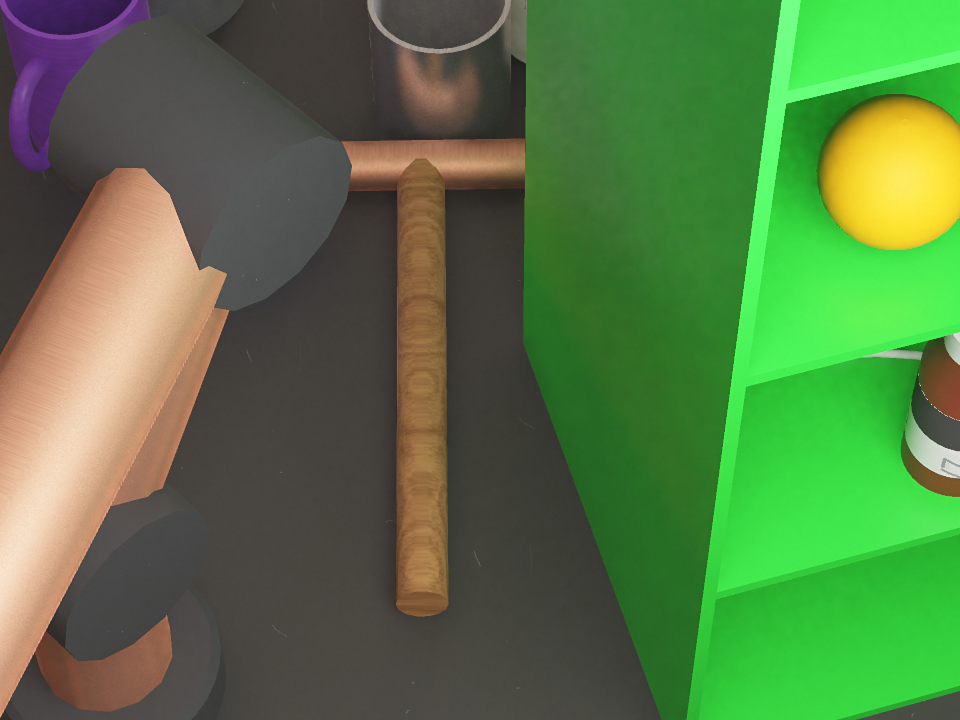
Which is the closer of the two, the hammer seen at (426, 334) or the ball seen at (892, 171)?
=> the ball
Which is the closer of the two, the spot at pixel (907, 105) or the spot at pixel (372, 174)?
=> the spot at pixel (907, 105)
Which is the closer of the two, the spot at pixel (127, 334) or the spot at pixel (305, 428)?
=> the spot at pixel (127, 334)
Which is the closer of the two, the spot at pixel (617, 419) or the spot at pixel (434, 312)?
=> the spot at pixel (617, 419)
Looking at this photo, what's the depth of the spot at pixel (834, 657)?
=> 1.22 meters
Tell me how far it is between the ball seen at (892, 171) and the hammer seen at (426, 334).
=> 0.43 meters
